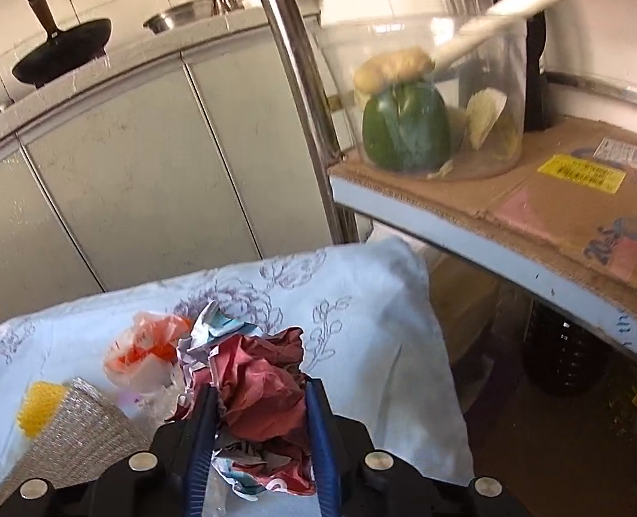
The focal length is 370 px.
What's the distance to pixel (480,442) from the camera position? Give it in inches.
19.5 inches.
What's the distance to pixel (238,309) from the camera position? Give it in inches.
11.7 inches.
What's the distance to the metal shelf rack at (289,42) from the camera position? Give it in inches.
14.4 inches.
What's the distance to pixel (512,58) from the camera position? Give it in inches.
10.6 inches.
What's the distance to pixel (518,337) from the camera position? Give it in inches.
24.1 inches.
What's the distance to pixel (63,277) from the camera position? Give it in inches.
27.8 inches.
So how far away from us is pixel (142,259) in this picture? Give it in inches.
31.9 inches.
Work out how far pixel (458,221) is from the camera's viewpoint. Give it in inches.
11.4 inches.
